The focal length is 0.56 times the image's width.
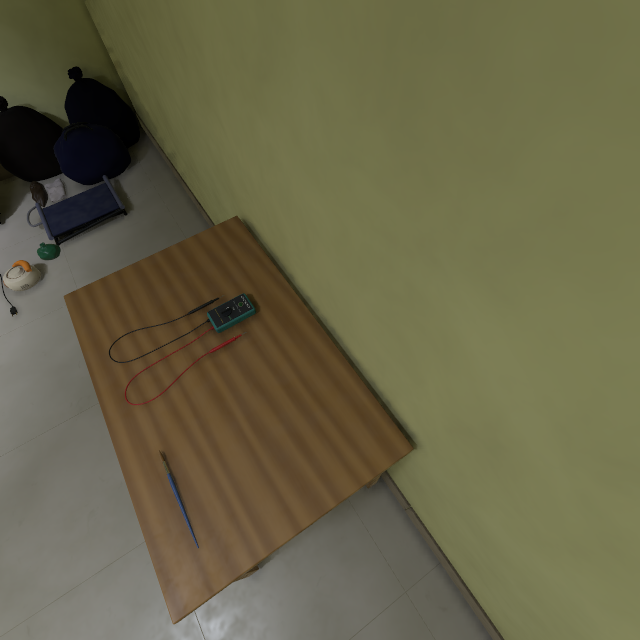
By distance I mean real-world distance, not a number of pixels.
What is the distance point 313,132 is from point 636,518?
593 millimetres

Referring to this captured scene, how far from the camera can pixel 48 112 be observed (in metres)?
2.270

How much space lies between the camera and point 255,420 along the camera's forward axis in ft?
2.875

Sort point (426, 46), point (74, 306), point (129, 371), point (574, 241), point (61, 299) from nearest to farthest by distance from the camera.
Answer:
1. point (574, 241)
2. point (426, 46)
3. point (129, 371)
4. point (74, 306)
5. point (61, 299)

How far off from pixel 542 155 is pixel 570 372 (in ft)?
0.650

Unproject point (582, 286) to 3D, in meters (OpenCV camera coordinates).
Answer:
(0.205, -0.026, 0.290)

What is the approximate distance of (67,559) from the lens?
4.211 feet

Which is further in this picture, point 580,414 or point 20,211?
point 20,211

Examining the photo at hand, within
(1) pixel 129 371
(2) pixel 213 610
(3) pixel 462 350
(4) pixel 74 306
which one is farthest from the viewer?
(2) pixel 213 610

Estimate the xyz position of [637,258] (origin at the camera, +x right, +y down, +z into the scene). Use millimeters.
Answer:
(210, -41, 245)

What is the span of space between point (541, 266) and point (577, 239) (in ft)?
0.137

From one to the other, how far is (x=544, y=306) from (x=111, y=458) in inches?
63.45

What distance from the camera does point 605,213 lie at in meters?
0.249

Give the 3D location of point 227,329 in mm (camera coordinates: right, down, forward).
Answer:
(-251, 26, 1009)

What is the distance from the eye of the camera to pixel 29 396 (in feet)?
5.262

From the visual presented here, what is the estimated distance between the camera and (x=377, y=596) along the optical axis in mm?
1191

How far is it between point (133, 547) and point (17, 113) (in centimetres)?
235.1

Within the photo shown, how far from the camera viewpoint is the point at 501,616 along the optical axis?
3.117ft

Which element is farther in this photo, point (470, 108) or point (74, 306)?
point (74, 306)

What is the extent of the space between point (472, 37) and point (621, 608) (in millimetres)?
655

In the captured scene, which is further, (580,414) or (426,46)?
(580,414)

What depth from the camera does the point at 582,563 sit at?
49.1 cm

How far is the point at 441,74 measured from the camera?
0.305m
